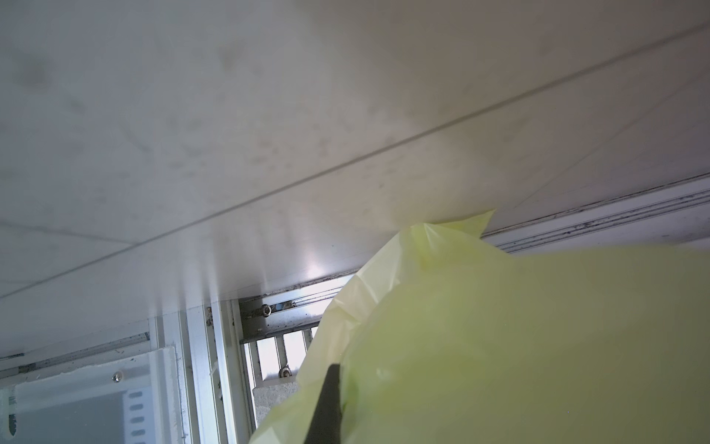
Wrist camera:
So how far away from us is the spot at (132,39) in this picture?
2.9 cm
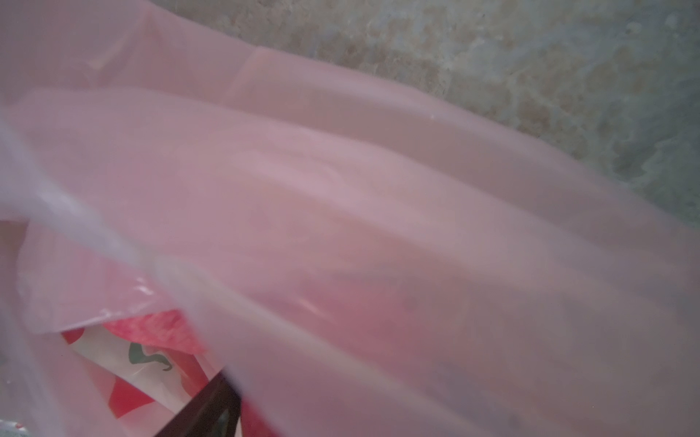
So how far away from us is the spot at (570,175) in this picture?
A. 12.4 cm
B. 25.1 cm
A. 12.4 cm
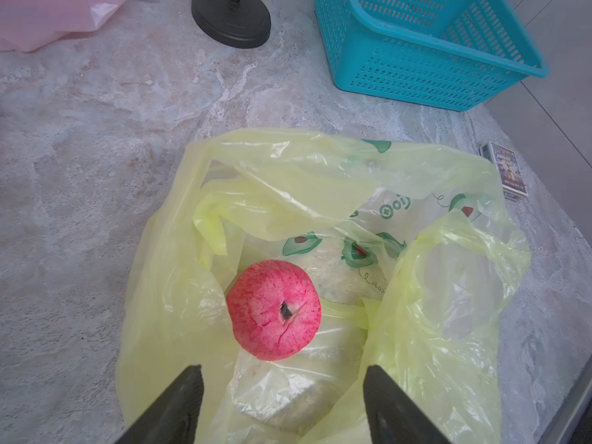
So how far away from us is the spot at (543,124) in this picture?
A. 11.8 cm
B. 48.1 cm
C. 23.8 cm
B. 48.1 cm
